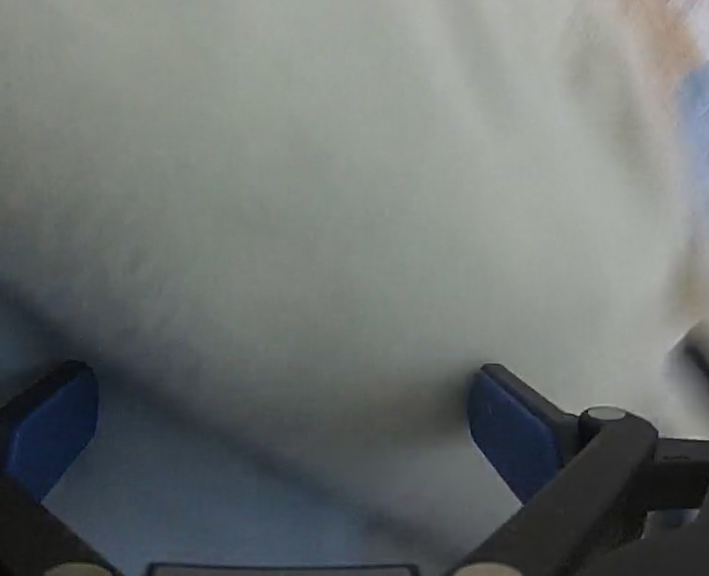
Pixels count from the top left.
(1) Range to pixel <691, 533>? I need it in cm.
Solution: 6.8
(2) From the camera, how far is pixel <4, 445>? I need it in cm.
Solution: 9.3
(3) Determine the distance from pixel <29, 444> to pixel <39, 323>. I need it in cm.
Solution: 4.5
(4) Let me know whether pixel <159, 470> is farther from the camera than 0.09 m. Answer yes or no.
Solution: Yes
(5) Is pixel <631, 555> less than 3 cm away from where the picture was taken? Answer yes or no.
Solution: No
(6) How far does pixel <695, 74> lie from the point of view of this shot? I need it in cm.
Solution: 73.6
